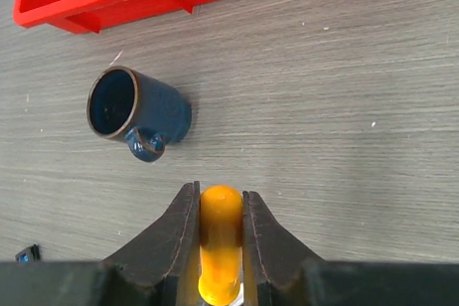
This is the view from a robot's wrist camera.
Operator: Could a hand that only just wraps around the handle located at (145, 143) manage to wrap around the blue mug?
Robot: no
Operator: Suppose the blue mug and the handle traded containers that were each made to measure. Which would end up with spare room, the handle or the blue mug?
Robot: the handle
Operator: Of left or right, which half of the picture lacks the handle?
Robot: right
